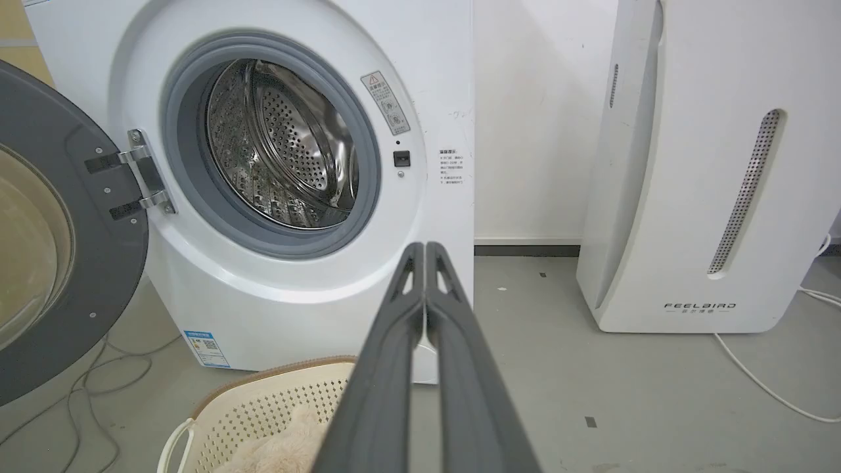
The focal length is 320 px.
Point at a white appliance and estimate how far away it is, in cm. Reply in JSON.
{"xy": [281, 109], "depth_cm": 82.2}
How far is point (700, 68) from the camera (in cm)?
45.8
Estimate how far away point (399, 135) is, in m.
0.430
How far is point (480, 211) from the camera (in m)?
0.995
